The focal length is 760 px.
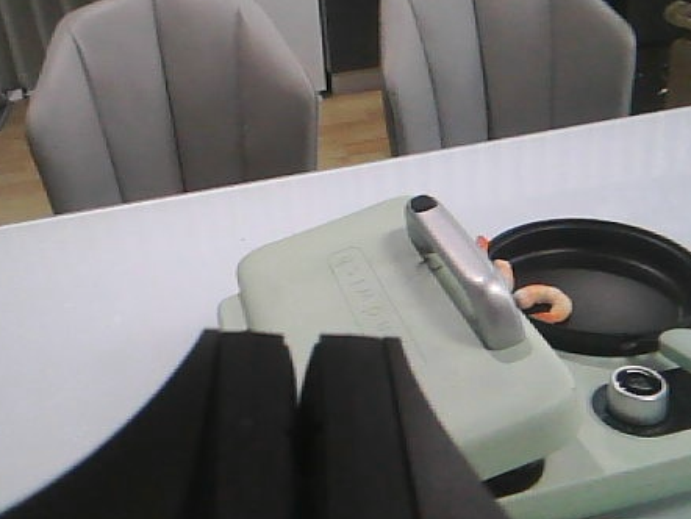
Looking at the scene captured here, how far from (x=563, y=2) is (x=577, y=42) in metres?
0.080

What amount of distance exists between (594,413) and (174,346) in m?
0.363

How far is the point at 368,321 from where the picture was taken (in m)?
0.500

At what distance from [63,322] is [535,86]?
106.9 centimetres

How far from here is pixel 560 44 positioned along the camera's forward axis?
145.5 cm

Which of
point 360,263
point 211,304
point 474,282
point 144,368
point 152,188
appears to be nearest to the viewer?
point 474,282

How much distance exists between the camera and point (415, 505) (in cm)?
7.9

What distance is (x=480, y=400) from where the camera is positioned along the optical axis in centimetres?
42.6

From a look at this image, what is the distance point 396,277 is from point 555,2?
1.095 meters

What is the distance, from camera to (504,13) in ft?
4.776

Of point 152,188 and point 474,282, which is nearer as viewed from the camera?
point 474,282

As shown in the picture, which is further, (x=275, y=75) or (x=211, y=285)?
(x=275, y=75)

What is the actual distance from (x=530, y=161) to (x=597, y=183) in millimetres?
97

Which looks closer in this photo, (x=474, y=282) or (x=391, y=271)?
(x=474, y=282)

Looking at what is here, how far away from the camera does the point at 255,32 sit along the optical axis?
1323mm

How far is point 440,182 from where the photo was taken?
937 mm

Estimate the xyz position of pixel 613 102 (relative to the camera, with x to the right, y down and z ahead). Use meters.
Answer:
(0.496, -0.293, 1.445)

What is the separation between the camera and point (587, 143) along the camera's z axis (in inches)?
39.58

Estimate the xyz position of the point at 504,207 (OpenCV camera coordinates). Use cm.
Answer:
(17.7, -5.9, 87.0)

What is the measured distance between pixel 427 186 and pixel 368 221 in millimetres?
351

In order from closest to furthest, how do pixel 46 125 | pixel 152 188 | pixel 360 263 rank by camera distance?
pixel 360 263, pixel 46 125, pixel 152 188

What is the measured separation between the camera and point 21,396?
639mm

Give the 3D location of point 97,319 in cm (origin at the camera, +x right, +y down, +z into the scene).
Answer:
(-23.8, 5.8, 72.9)
